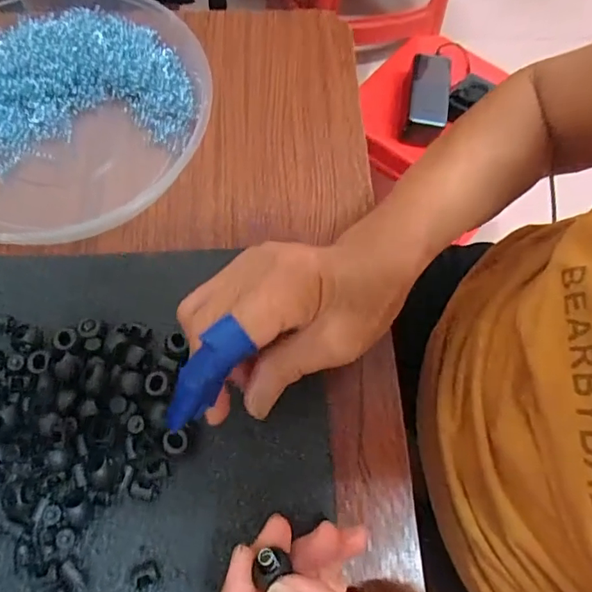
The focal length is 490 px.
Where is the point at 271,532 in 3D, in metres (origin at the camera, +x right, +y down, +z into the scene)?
(-0.012, 0.107, 0.232)

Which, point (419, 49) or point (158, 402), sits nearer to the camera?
point (158, 402)

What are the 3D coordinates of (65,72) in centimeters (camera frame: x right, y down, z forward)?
(-17.6, -17.1, 35.1)

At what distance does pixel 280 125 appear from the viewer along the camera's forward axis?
1.266 feet

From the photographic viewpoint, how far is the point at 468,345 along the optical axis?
0.354 m

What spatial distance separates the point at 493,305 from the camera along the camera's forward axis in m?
0.348

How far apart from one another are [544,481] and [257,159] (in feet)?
0.910

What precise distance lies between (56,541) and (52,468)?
3.6cm

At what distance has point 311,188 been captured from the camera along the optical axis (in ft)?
1.184

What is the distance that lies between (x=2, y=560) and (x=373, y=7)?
1.353 m

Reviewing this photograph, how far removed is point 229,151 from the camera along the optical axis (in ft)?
1.228

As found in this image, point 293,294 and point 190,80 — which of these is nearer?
point 293,294

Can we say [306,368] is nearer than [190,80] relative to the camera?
Yes

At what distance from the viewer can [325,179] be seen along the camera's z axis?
367 millimetres

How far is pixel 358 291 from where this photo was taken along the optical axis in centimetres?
23.1

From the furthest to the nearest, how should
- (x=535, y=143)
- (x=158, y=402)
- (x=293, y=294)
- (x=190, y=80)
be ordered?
(x=190, y=80) > (x=535, y=143) > (x=158, y=402) > (x=293, y=294)

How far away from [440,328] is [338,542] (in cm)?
21.9

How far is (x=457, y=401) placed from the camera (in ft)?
1.129

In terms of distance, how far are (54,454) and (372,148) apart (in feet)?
1.871

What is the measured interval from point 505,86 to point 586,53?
0.047 m

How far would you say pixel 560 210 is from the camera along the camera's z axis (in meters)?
0.609

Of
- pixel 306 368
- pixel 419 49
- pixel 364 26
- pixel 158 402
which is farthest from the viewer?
pixel 364 26

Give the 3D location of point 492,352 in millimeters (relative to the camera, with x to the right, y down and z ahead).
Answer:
(125, 35, 331)
